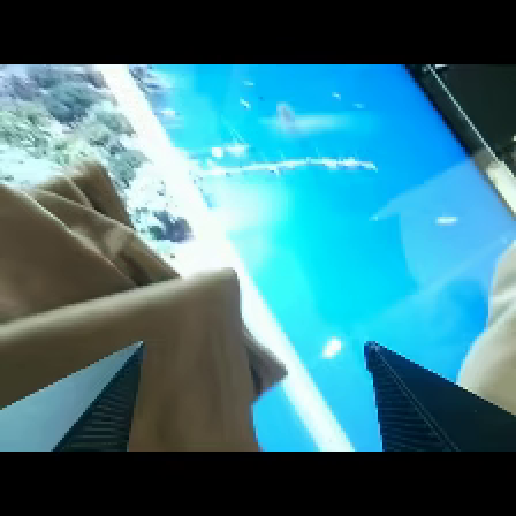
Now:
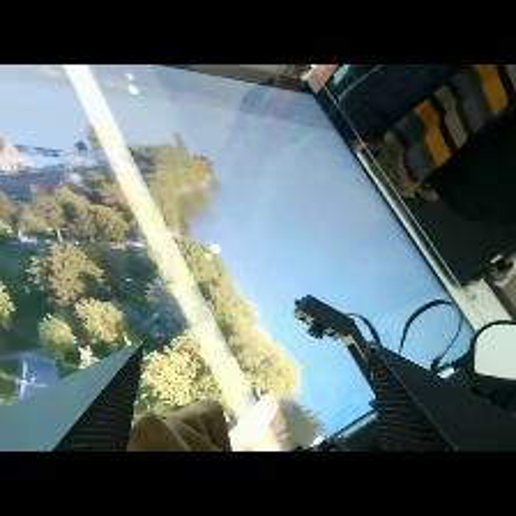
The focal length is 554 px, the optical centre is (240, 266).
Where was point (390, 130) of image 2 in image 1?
out of view
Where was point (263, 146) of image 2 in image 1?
out of view
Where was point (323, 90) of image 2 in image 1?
out of view
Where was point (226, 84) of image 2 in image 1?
out of view
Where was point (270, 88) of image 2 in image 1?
out of view
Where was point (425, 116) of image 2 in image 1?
out of view
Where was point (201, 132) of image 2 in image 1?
out of view
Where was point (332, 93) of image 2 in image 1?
out of view
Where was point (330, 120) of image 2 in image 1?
out of view
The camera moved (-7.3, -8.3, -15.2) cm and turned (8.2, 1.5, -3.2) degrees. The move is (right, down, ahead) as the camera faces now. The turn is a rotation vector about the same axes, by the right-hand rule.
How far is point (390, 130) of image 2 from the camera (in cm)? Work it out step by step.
Match in image 1: out of view, so can't triangulate
Depth ≈ 103.1 cm
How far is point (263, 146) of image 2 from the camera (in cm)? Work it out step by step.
Match in image 1: out of view, so can't triangulate
Depth ≈ 76.0 cm
